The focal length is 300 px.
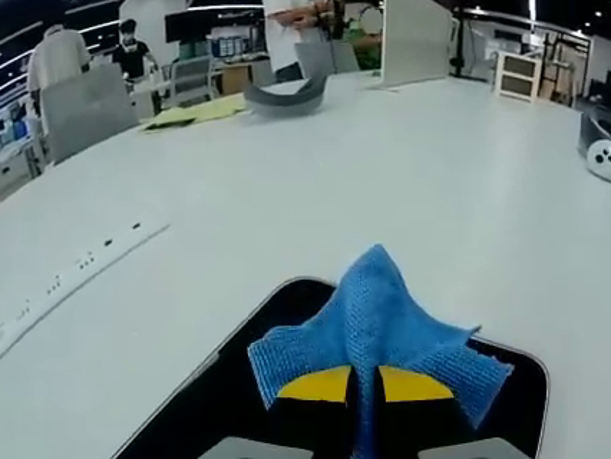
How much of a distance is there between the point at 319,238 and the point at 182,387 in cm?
14.1

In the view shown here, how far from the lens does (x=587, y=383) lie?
0.300ft

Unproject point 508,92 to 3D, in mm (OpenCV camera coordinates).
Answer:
(765, -550, 898)

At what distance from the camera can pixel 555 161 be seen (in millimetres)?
338

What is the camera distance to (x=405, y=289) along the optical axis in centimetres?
14.6

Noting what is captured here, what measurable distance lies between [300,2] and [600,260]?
147.2 cm

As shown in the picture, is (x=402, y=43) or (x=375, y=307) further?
(x=402, y=43)

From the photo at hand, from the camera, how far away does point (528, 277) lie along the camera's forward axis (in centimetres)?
16.4

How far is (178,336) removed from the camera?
0.159 meters

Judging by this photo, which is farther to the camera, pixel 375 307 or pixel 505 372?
pixel 375 307

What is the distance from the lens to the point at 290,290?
17.5 centimetres

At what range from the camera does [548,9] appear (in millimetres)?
3345

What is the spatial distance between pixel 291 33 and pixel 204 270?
1.334 metres

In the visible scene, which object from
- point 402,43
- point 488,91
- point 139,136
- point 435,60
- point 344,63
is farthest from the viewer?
point 344,63

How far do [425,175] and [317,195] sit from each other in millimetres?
120

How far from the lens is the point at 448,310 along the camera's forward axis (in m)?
0.155

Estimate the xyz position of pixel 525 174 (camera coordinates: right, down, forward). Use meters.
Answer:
(0.268, -0.071, 0.298)

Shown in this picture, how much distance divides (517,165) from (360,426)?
380 millimetres

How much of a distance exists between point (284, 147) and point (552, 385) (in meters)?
0.390

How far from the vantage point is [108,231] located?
0.265 m

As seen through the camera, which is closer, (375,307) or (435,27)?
(375,307)

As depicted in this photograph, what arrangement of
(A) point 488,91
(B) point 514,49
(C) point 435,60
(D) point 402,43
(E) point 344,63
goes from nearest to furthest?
(D) point 402,43, (A) point 488,91, (C) point 435,60, (E) point 344,63, (B) point 514,49

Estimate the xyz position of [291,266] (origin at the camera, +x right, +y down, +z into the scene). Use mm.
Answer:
(-9, 24, 202)
